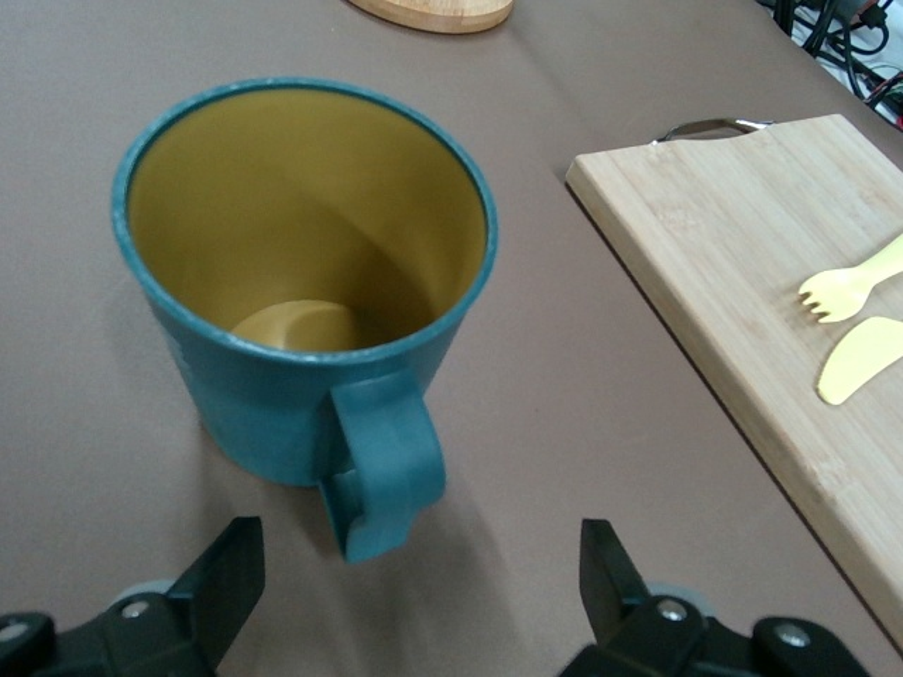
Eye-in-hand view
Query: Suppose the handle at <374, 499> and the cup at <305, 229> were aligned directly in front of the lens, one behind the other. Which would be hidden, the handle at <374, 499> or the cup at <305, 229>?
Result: the cup
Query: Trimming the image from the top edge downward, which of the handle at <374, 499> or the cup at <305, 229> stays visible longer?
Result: the handle
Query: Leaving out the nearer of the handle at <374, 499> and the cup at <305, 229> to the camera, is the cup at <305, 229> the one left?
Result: yes
